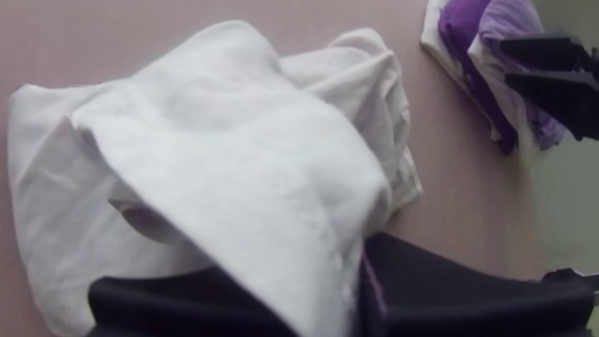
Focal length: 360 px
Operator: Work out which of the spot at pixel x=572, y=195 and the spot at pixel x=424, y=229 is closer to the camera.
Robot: The spot at pixel x=424, y=229
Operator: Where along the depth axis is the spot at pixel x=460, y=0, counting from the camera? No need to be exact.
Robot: 46 cm
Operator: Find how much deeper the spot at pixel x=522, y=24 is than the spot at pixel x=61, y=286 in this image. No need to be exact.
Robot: 23 cm
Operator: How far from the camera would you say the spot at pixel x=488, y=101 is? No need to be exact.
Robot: 51 cm
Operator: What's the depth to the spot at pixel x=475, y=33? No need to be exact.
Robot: 44 cm
